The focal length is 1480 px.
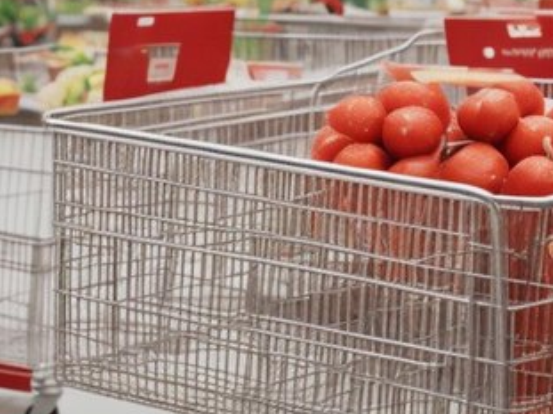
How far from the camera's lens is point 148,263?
2.54m

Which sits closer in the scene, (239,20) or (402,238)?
(402,238)

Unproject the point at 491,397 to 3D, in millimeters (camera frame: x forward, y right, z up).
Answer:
(2100, 305, -270)

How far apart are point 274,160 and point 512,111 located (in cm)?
40

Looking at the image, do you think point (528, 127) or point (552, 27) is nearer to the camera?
point (528, 127)

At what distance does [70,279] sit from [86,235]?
10cm

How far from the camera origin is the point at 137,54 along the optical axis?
331 centimetres

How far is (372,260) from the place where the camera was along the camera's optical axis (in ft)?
7.40

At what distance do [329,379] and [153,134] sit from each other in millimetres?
523

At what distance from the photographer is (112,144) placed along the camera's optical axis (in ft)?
8.31

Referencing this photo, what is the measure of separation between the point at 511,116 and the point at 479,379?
0.46 m

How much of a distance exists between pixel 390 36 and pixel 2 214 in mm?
1473

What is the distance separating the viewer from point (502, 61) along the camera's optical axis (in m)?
3.15

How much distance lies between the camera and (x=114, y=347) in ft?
8.43

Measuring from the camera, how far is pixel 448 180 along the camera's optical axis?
2346 mm

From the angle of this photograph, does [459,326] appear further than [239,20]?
No

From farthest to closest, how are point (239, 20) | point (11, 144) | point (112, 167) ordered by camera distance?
point (239, 20) → point (11, 144) → point (112, 167)

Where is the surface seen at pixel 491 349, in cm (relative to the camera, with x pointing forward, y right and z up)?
(208, 30, -20)

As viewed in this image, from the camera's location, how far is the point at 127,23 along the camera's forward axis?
3.26 meters

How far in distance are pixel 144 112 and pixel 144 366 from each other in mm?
741

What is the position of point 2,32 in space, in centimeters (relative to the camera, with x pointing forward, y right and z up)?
(1107, -204, 130)

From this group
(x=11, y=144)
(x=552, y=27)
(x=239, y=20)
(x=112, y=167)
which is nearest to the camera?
(x=112, y=167)

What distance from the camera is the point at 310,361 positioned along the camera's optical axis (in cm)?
229
